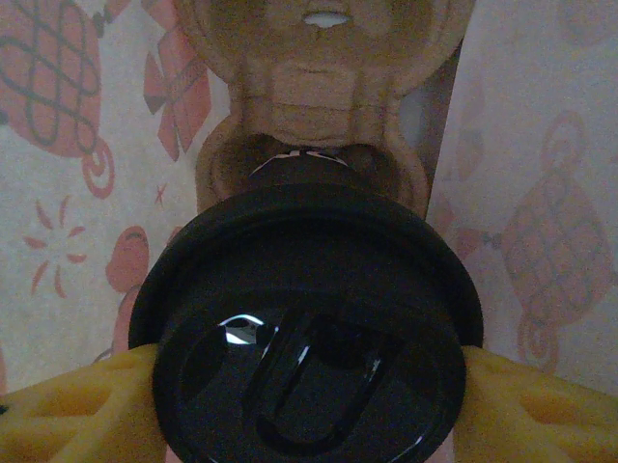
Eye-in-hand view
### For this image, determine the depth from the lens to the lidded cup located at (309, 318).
6.9 cm

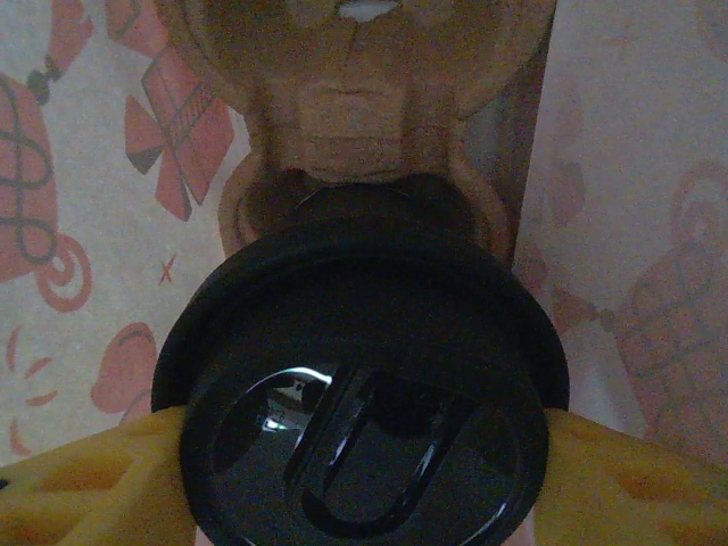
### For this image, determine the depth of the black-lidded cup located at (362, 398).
7.2 cm

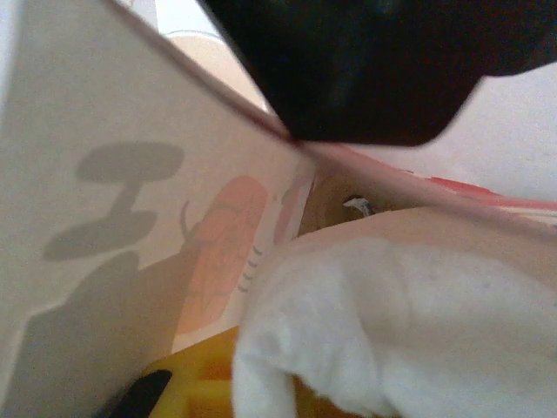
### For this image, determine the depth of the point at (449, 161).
25.7 cm

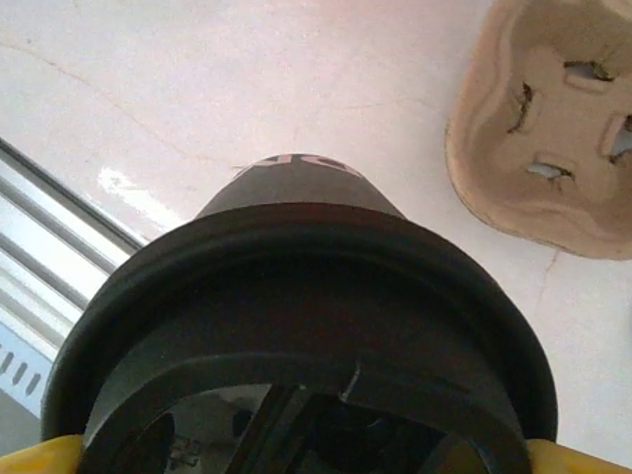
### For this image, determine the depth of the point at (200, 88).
29.7 cm

